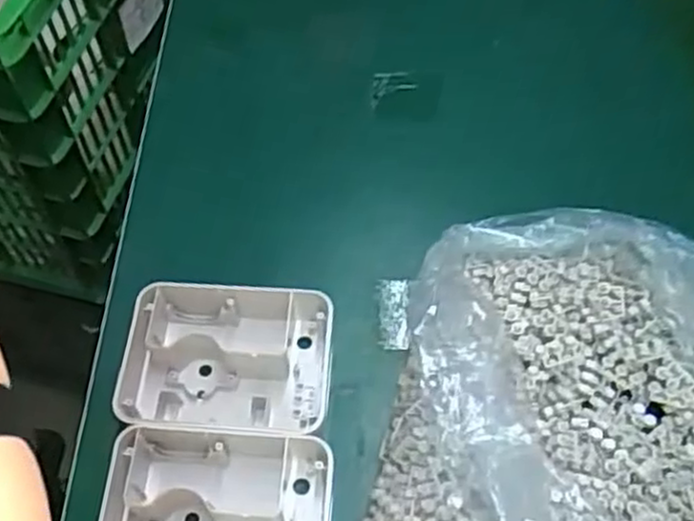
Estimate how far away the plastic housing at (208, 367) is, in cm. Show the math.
Endpoints: (122, 359), (330, 357)
Physical size ≈ 13.2 cm
Size in the image = √((330 - 122)² + (359 - 357)²) = 208 px
Focal length ≈ 770 px
Depth = focal length × physical size / size in the image = 770 × 13.2 / 208 = 48.9 cm
